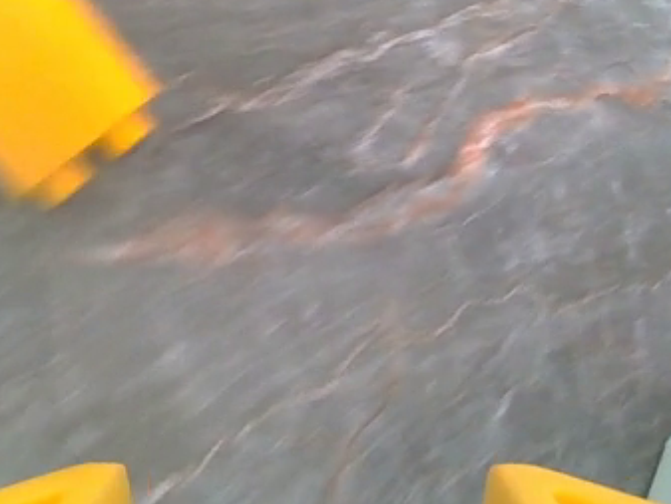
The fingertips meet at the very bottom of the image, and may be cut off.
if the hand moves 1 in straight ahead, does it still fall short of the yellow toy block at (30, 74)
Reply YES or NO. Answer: YES
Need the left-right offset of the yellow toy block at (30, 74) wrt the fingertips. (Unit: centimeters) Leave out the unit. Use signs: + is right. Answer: -5.1
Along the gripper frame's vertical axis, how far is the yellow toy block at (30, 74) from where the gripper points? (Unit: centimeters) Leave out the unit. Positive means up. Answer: 3.2
